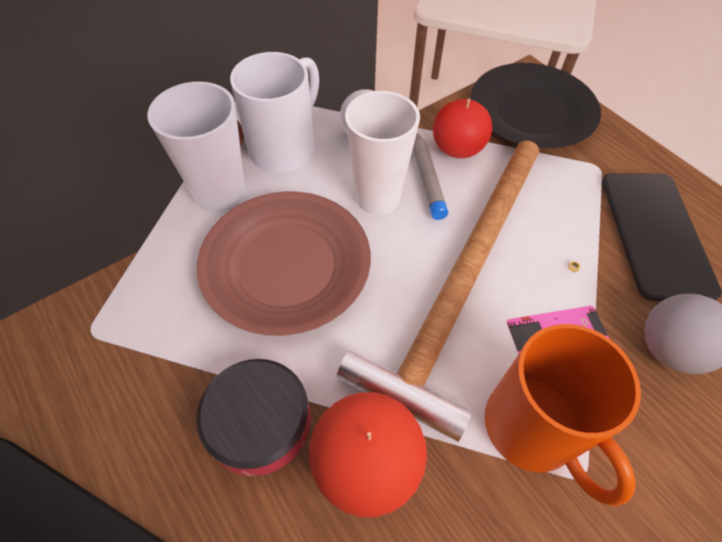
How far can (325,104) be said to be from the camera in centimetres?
102.1

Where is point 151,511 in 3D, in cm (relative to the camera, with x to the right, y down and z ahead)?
(-15.7, 18.0, 37.7)

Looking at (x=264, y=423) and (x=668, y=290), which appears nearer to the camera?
(x=264, y=423)

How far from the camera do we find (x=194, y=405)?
1.380 ft

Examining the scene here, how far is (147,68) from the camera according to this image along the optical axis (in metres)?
0.75

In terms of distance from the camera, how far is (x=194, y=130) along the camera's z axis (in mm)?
504

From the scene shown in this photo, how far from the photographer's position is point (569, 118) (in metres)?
0.61

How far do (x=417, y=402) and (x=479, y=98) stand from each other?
1.286 feet

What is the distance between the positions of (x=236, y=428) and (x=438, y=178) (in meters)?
0.34

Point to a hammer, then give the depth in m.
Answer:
(443, 315), 0.438 m

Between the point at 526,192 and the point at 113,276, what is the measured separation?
433mm

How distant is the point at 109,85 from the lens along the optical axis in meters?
0.73

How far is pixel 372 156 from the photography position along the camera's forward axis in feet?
1.47

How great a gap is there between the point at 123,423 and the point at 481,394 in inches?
11.72

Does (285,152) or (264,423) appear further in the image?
(285,152)

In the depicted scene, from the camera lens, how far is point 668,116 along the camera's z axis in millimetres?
1741

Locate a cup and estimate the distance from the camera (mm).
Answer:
(206,152), 449 mm

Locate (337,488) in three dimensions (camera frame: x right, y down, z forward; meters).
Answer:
(-0.015, 0.142, 0.328)

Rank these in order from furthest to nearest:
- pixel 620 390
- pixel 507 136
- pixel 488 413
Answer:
pixel 507 136 → pixel 488 413 → pixel 620 390
